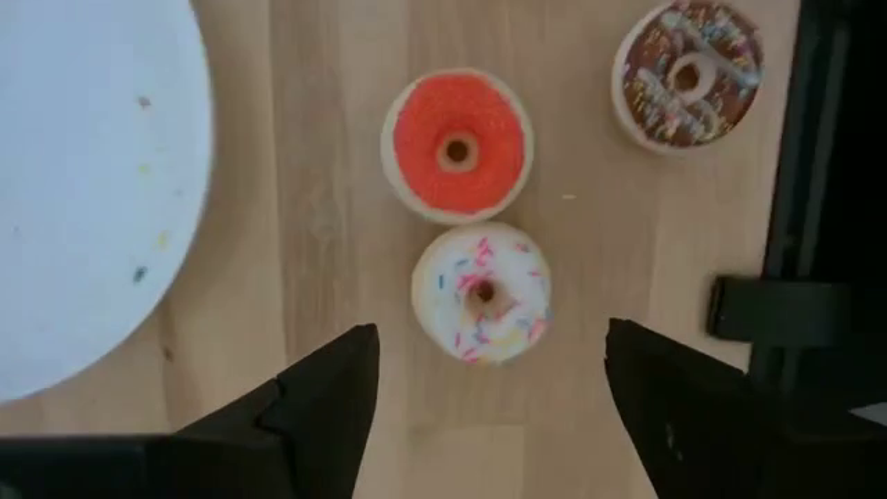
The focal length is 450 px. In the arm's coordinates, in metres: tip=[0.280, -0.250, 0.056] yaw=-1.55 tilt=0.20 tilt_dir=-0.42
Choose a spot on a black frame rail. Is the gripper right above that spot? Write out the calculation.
Black frame rail: pixel (803, 153)
Going straight down, the gripper lands at: (468, 294)
Offset right in the image ≈ 0.127 m
Offset up in the image ≈ 0.046 m
Image right, in the arm's axes = (cos(yaw), sin(yaw)) = (cos(-1.55), sin(-1.55)) = (0.021, -1.000)
Image up, in the arm's axes = (-sin(yaw), cos(yaw)) = (1.000, 0.021)
Move = offset right × image right + offset up × image up = 0.127 × (0.021, -1.000) + 0.046 × (1.000, 0.021) = (0.049, -0.126) m
Target = tip + move = (0.280, -0.250) + (0.049, -0.126) = (0.329, -0.376) m
Distance to move = √(0.049² + (-0.126)²) = 0.135 m
Lined up (within 0.02 m)? 0.135 ≥ 0.02, so no
